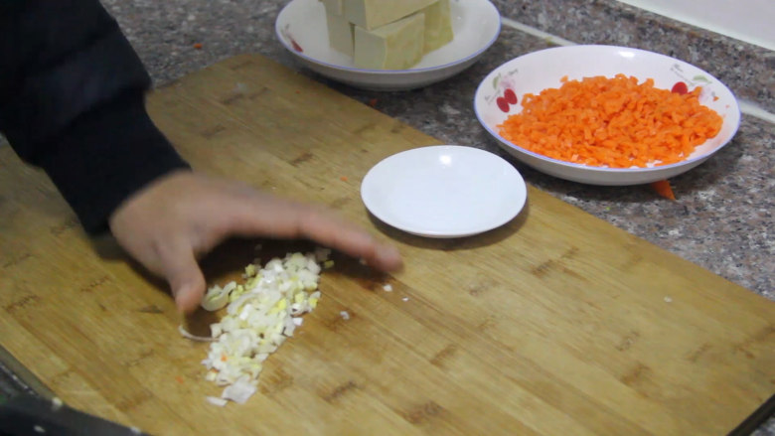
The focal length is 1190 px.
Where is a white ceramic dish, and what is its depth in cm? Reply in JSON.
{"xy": [607, 66], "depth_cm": 94.9}
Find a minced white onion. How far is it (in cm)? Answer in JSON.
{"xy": [258, 319], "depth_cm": 73.9}
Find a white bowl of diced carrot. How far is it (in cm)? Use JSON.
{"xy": [607, 113], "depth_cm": 87.5}
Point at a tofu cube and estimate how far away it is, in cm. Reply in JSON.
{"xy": [390, 44], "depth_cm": 93.0}
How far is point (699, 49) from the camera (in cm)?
95.1
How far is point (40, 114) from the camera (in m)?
0.79
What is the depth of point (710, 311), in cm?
74.6
